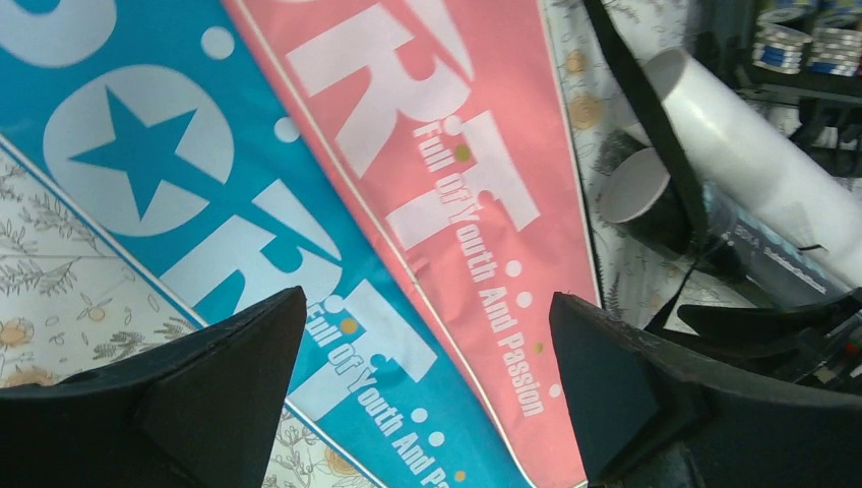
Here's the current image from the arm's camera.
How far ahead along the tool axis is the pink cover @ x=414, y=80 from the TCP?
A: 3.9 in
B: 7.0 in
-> B: 7.0 in
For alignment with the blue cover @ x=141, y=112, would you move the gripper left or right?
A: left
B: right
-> A: left
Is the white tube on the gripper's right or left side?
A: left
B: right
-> B: right
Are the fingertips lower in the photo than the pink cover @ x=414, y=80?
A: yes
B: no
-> A: yes
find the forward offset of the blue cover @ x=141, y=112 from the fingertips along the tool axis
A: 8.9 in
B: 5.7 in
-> B: 5.7 in
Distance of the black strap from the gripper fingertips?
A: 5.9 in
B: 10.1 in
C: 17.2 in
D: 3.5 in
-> B: 10.1 in
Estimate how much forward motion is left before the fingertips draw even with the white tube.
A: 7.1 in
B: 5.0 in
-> A: 7.1 in
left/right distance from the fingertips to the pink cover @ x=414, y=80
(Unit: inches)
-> 0.4 in left
